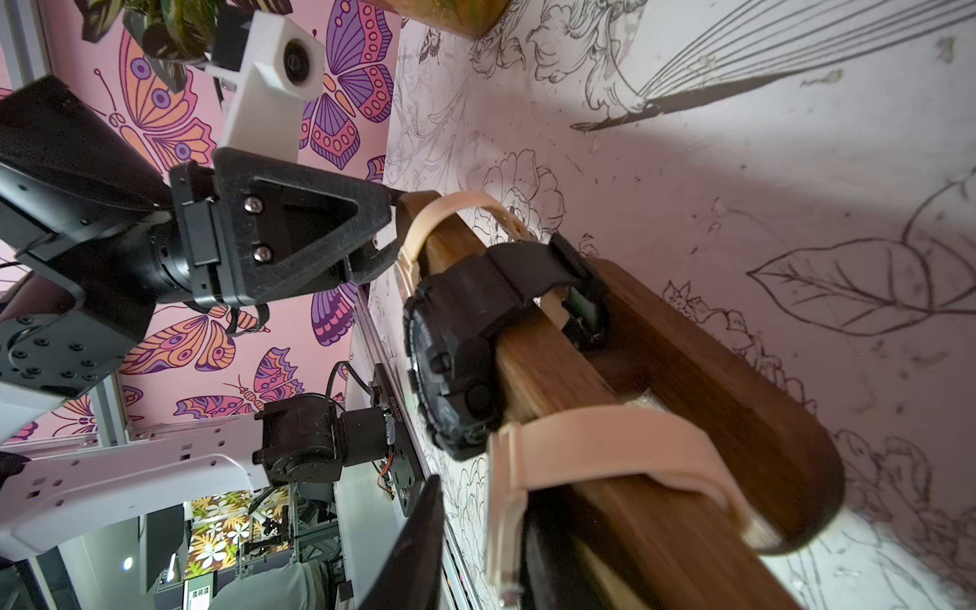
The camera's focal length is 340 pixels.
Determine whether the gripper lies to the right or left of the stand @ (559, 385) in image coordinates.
left
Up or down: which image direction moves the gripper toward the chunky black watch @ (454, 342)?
up
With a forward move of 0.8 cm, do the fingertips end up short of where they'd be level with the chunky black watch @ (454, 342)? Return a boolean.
true
